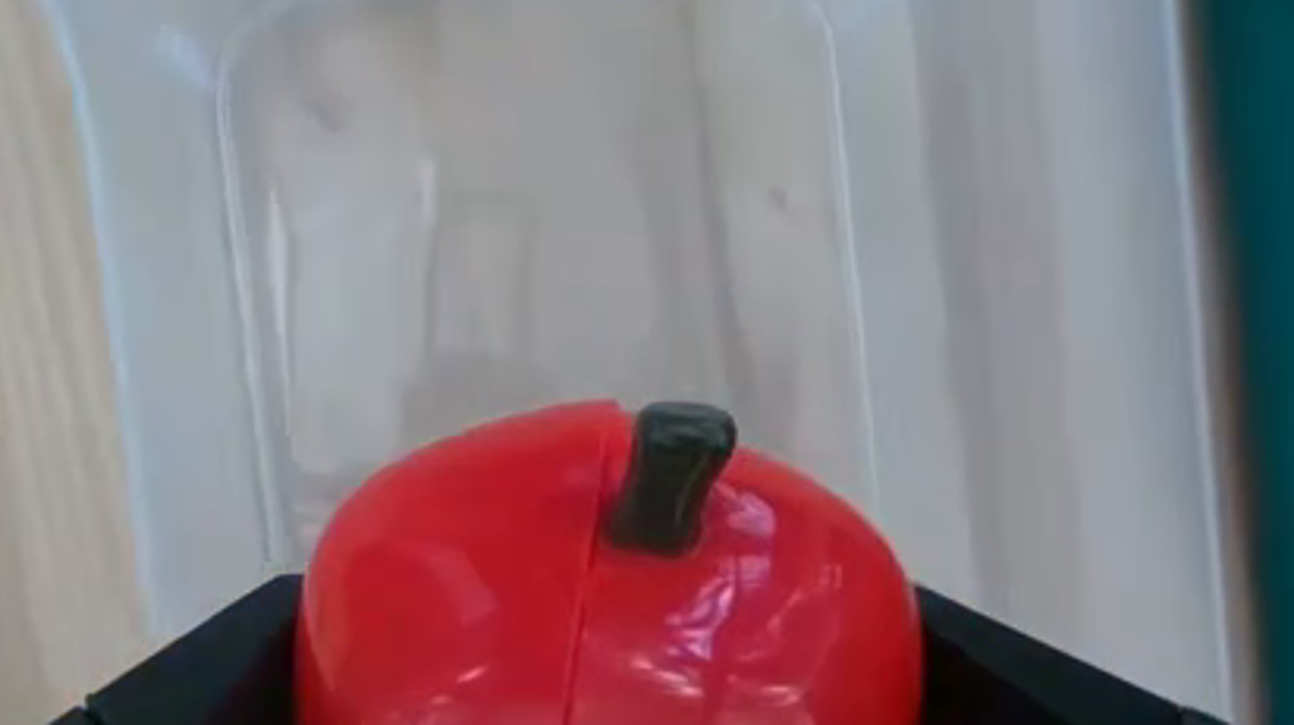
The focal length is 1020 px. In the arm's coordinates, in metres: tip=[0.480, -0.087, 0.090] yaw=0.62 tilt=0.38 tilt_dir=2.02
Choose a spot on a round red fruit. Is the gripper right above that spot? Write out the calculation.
Round red fruit: at (588, 707)
Going straight down, the gripper lands at: (614, 635)
Error right in the picture ≈ -0.007 m
Error up in the picture ≈ -0.001 m
Picture right, in the arm's axes = (cos(yaw), sin(yaw)) = (cos(0.62), sin(0.62)) = (0.814, 0.581)
Picture up, in the arm's axes = (-sin(yaw), cos(yaw)) = (-0.581, 0.814)
Move = error right × picture right + error up × picture up = -0.007 × (0.814, 0.581) + (-0.001) × (-0.581, 0.814) = (-0.005, -0.005) m
New position = tip + move = (0.480, -0.087) + (-0.005, -0.005) = (0.475, -0.092) m
Distance to move = √((-0.005)² + (-0.005)²) = 0.007 m
Lined up (within 0.02 m)? 0.007 < 0.02, so yes
